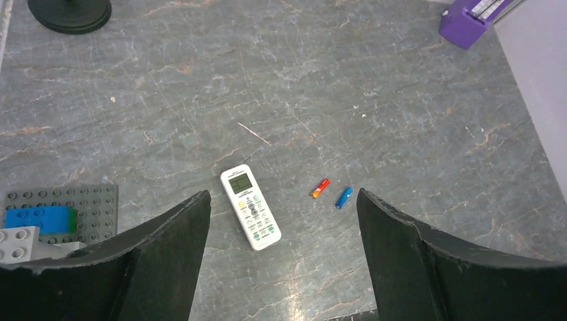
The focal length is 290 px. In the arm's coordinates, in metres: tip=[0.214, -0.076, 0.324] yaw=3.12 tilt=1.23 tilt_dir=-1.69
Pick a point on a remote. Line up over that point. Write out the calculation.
Remote: at (241, 186)
Going straight down, the gripper lands at: (229, 242)
Error right in the picture ≈ 0.010 m
Error up in the picture ≈ 0.082 m
Picture right, in the arm's axes = (cos(yaw), sin(yaw)) = (cos(3.12), sin(3.12)) = (-1.000, 0.022)
Picture up, in the arm's axes = (-sin(yaw), cos(yaw)) = (-0.022, -1.000)
Move = error right · picture right + error up · picture up = 0.010 · (-1.000, 0.022) + 0.082 · (-0.022, -1.000) = (-0.012, -0.082) m
Target = tip + move = (0.214, -0.076) + (-0.012, -0.082) = (0.202, -0.158) m
Length of the move = √((-0.012)² + (-0.082)²) = 0.083 m
Lined up already (within 0.02 m)? 0.083 ≥ 0.02, so no
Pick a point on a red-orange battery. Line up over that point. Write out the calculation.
Red-orange battery: at (325, 182)
Going straight down, the gripper lands at: (229, 242)
Error right in the picture ≈ 0.159 m
Error up in the picture ≈ 0.103 m
Picture right, in the arm's axes = (cos(yaw), sin(yaw)) = (cos(3.12), sin(3.12)) = (-1.000, 0.022)
Picture up, in the arm's axes = (-sin(yaw), cos(yaw)) = (-0.022, -1.000)
Move = error right · picture right + error up · picture up = 0.159 · (-1.000, 0.022) + 0.103 · (-0.022, -1.000) = (-0.161, -0.100) m
Target = tip + move = (0.214, -0.076) + (-0.161, -0.100) = (0.053, -0.176) m
Length of the move = √((-0.161)² + (-0.100)²) = 0.190 m
Lined up already (within 0.02 m)? 0.190 ≥ 0.02, so no
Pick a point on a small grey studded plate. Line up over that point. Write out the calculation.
Small grey studded plate: at (93, 198)
Going straight down, the gripper lands at: (229, 242)
Error right in the picture ≈ -0.192 m
Error up in the picture ≈ 0.054 m
Picture right, in the arm's axes = (cos(yaw), sin(yaw)) = (cos(3.12), sin(3.12)) = (-1.000, 0.022)
Picture up, in the arm's axes = (-sin(yaw), cos(yaw)) = (-0.022, -1.000)
Move = error right · picture right + error up · picture up = -0.192 · (-1.000, 0.022) + 0.054 · (-0.022, -1.000) = (0.191, -0.058) m
Target = tip + move = (0.214, -0.076) + (0.191, -0.058) = (0.405, -0.134) m
Length of the move = √(0.191² + (-0.058)²) = 0.200 m
Lined up already (within 0.02 m)? 0.200 ≥ 0.02, so no
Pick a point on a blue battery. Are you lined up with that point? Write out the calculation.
Blue battery: at (347, 192)
Going straight down, the gripper lands at: (229, 242)
Error right in the picture ≈ 0.199 m
Error up in the picture ≈ 0.088 m
Picture right, in the arm's axes = (cos(yaw), sin(yaw)) = (cos(3.12), sin(3.12)) = (-1.000, 0.022)
Picture up, in the arm's axes = (-sin(yaw), cos(yaw)) = (-0.022, -1.000)
Move = error right · picture right + error up · picture up = 0.199 · (-1.000, 0.022) + 0.088 · (-0.022, -1.000) = (-0.201, -0.084) m
Target = tip + move = (0.214, -0.076) + (-0.201, -0.084) = (0.013, -0.160) m
Length of the move = √((-0.201)² + (-0.084)²) = 0.218 m
Lined up (within 0.02 m)? 0.218 ≥ 0.02, so no
